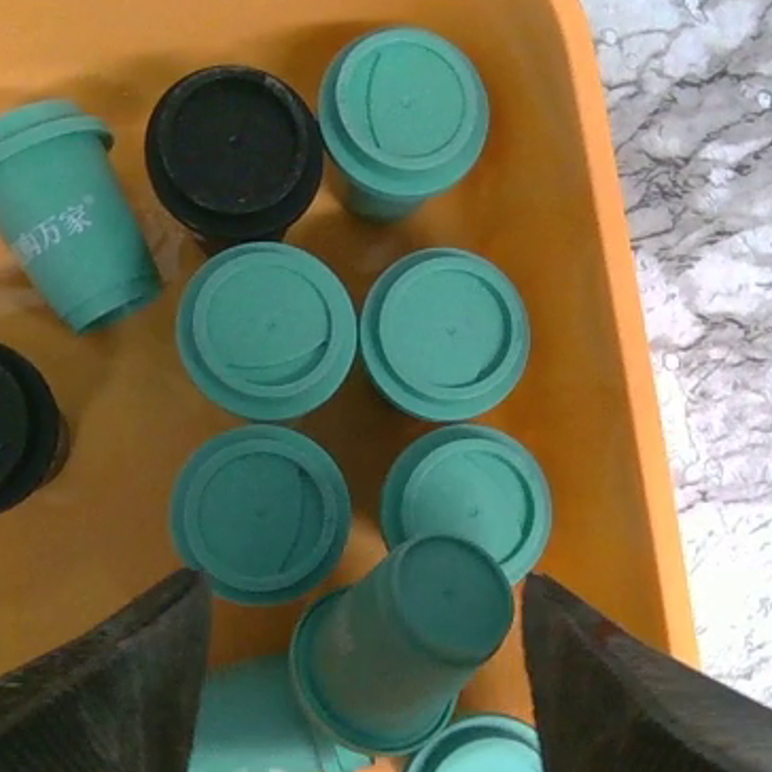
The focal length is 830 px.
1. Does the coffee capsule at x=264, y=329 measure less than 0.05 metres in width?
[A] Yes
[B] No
[A]
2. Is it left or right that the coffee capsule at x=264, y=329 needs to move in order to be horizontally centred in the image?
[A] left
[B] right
[B]
